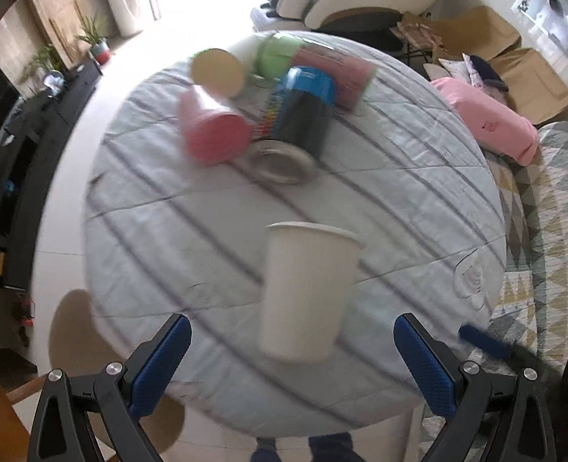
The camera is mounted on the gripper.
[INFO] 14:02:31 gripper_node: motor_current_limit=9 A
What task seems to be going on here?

Picking up or placing a cup

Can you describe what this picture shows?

A gripper's two dark jaws are held over a round, grey-streaked table with a pale cup standing between them and several other cups and containers near the far edge.

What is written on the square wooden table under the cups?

The table is round, with a grey marble-like top, and no writing is visible on it.

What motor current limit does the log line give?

9 A

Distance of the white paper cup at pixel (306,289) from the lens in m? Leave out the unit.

0.147

